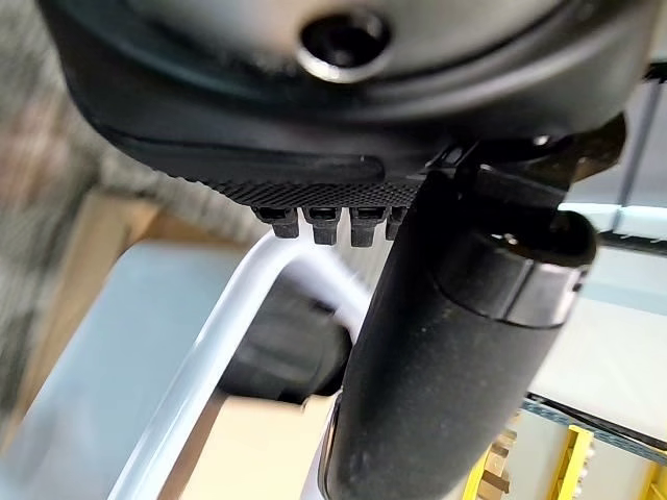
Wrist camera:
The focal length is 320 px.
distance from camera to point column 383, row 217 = 0.15 m.
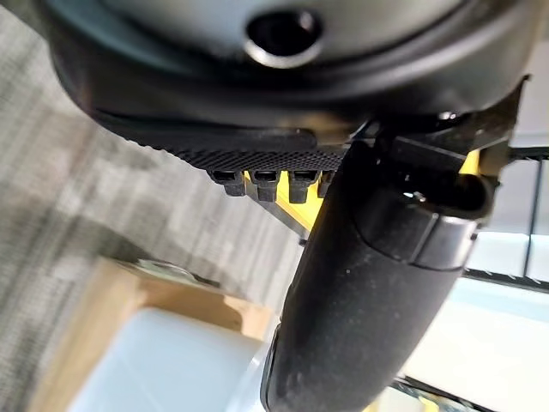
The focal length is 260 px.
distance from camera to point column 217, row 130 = 0.06 m.
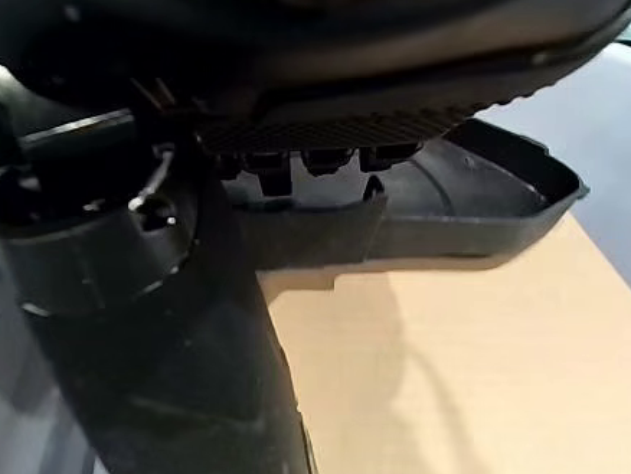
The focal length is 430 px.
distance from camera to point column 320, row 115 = 0.06 m.
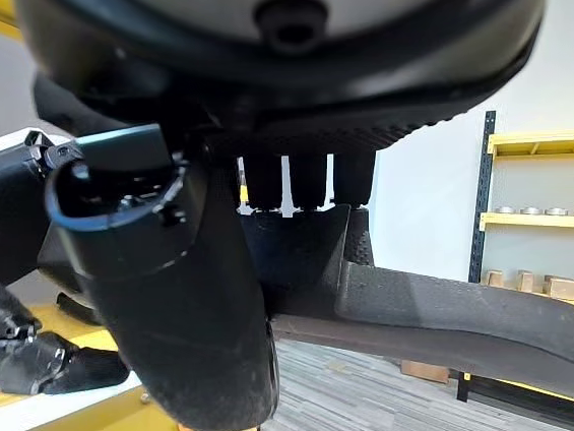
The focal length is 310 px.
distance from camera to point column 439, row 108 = 0.06 m.
